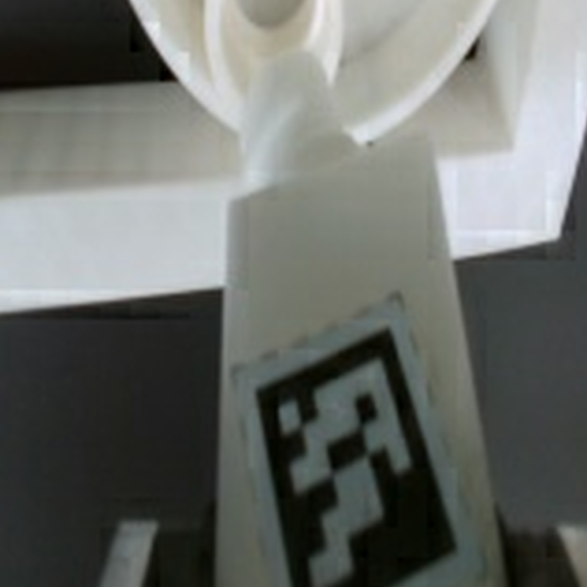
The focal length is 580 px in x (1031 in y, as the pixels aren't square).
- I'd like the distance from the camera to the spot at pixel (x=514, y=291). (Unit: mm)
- Estimated at 219 mm.
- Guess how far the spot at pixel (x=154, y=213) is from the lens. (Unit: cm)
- It's 15.1 cm away.
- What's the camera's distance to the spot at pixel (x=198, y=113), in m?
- Looks like 0.163 m.
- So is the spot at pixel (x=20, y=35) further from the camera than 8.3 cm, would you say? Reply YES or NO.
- YES.
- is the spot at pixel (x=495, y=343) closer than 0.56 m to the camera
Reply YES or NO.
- YES.
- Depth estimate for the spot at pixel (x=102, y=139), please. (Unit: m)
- It's about 0.156 m away.
